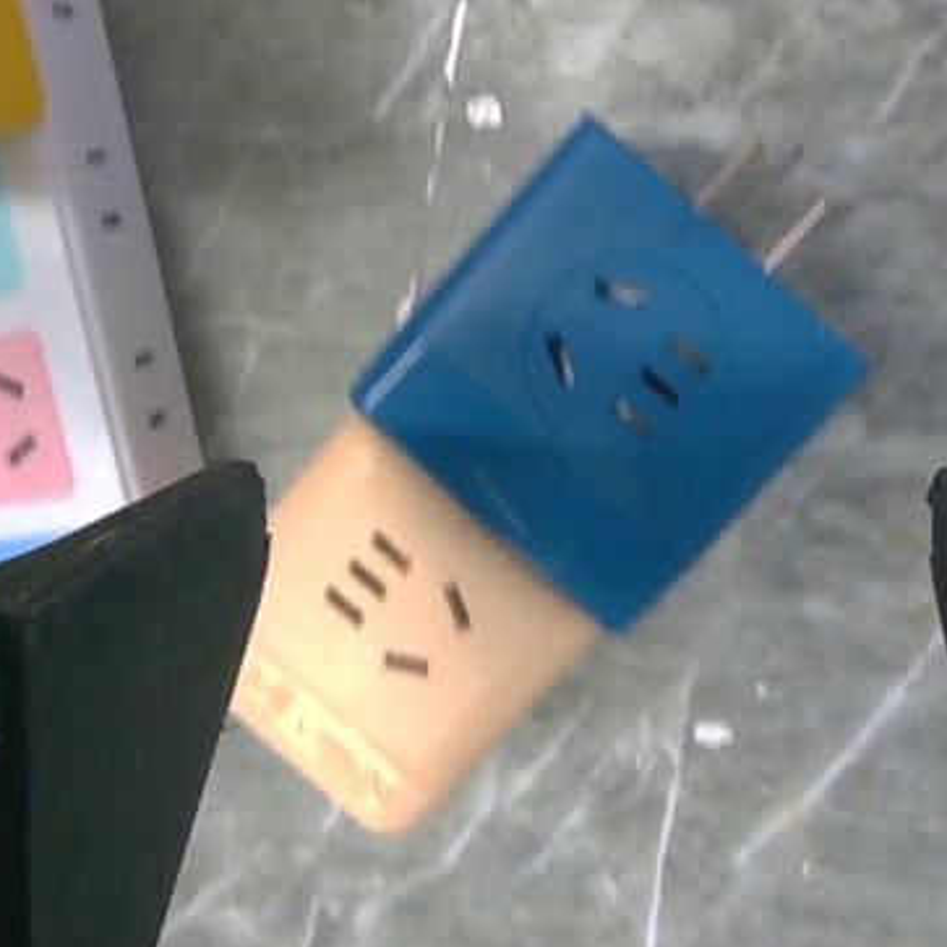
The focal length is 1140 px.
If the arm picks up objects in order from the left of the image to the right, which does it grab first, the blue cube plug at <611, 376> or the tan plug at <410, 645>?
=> the tan plug
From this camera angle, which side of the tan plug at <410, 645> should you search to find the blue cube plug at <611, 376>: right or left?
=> right
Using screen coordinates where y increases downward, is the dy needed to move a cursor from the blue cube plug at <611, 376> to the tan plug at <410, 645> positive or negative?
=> positive
